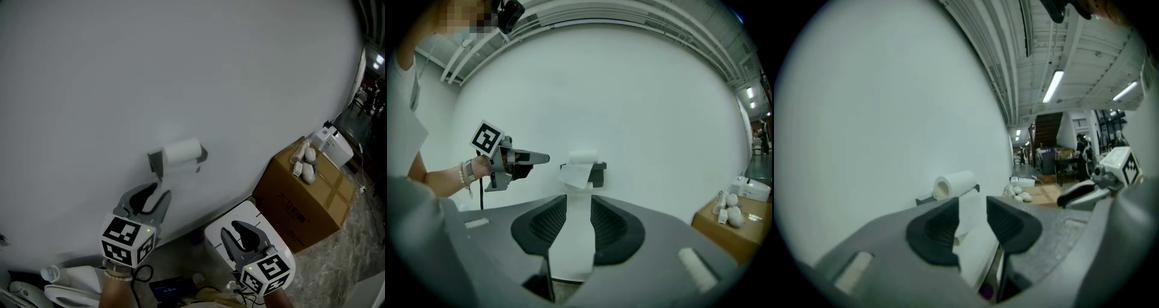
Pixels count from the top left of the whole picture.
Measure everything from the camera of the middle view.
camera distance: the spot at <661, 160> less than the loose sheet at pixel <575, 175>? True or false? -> False.
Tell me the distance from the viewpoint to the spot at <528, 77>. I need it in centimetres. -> 46.5
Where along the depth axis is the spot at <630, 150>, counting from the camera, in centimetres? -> 37.4
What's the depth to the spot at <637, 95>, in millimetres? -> 384
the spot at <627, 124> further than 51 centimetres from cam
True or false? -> False.
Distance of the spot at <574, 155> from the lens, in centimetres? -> 33.6
